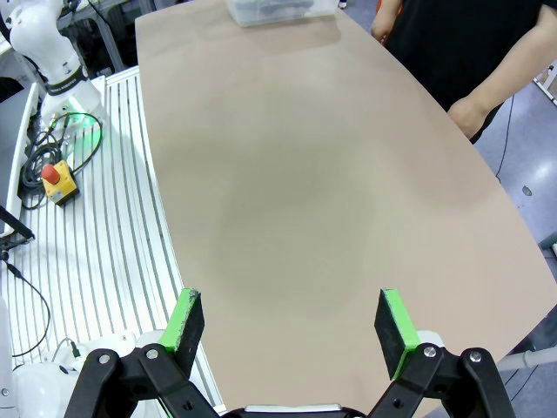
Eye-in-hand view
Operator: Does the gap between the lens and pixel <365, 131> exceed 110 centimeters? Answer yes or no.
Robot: no
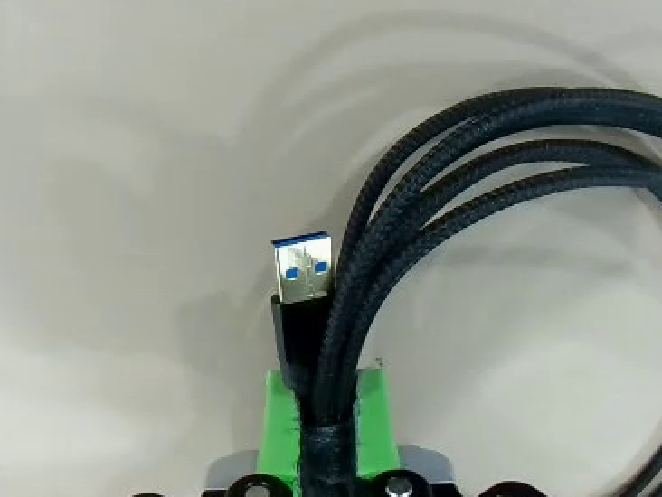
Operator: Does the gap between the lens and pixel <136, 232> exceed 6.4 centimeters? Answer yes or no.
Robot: yes
